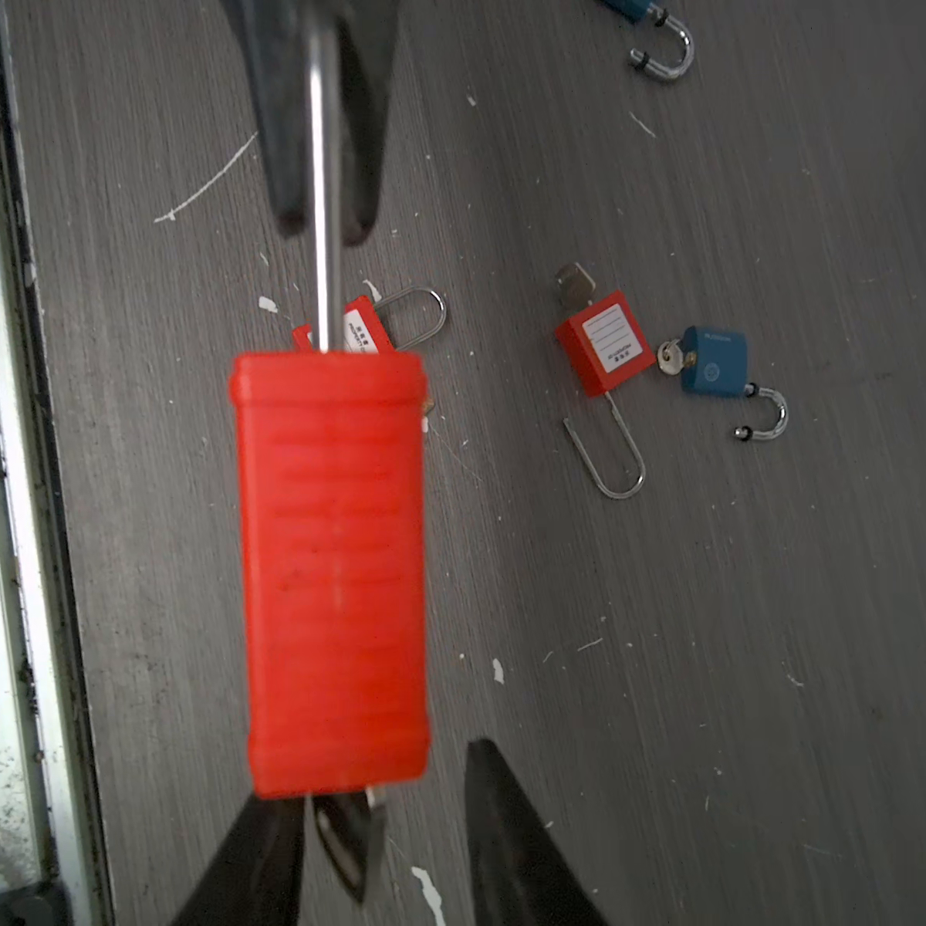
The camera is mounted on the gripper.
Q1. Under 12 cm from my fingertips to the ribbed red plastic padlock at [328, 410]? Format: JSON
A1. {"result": true}

